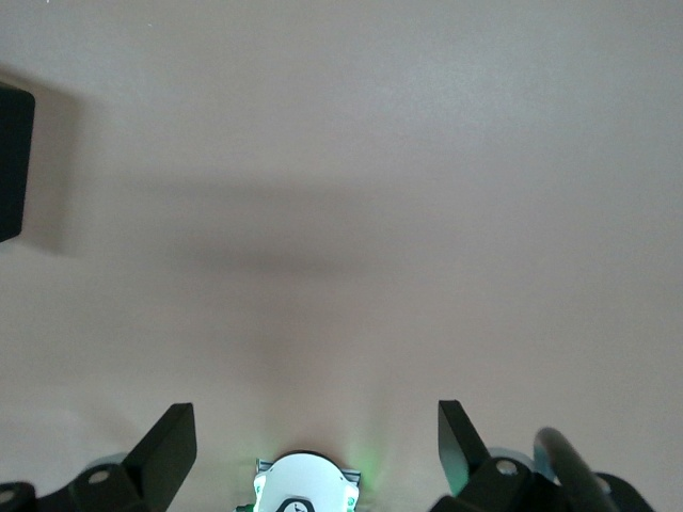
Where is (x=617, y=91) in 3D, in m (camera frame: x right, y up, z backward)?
(0.348, 0.212, -0.520)

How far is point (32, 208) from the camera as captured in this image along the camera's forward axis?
639 mm

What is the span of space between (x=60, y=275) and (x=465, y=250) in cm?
64.6

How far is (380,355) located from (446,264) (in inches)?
7.14

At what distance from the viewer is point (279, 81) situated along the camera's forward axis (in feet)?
1.817

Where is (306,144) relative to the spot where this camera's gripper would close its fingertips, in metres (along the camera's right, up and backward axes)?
(-0.041, 0.217, -0.411)

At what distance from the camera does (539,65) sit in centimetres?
52.0

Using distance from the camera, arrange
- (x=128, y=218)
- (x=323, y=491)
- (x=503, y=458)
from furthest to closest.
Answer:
(x=323, y=491), (x=128, y=218), (x=503, y=458)

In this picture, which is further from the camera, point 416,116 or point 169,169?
point 169,169

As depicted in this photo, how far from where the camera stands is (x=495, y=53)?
0.521m

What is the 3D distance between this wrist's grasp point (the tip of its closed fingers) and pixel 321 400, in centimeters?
55.9

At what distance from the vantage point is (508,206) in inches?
22.60

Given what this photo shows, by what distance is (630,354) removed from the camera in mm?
620

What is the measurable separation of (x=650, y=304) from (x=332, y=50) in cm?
57.5

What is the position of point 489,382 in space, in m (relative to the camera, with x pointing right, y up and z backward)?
(0.231, -0.199, -0.654)

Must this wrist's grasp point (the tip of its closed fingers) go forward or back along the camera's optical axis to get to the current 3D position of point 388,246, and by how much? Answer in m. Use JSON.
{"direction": "forward", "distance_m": 0.443}

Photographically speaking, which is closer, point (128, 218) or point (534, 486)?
point (534, 486)

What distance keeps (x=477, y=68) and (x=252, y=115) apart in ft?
1.001

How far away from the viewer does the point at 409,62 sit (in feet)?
1.748

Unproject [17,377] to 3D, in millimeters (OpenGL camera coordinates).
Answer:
(-589, -215, -737)

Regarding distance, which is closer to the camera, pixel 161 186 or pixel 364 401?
pixel 161 186

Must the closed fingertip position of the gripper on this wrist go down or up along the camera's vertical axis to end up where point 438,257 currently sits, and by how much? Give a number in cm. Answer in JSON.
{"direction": "up", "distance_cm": 6.0}

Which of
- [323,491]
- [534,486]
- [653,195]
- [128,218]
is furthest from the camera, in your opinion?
[323,491]

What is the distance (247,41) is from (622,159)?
1.712 feet

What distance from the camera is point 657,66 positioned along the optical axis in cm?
50.8

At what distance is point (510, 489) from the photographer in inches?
3.80

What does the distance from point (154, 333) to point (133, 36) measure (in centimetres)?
44.7
